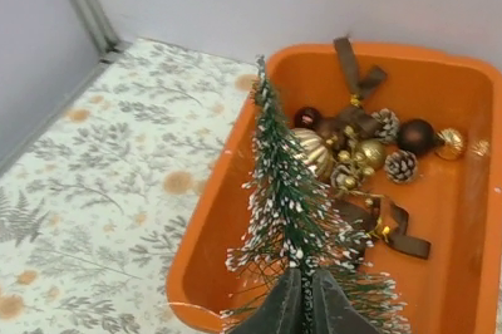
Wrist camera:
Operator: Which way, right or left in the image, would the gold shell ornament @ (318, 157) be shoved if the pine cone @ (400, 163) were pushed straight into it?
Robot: left
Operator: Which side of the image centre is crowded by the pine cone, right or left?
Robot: right
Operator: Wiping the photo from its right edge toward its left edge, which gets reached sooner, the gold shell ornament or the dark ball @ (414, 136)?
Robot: the dark ball
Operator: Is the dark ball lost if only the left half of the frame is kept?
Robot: yes
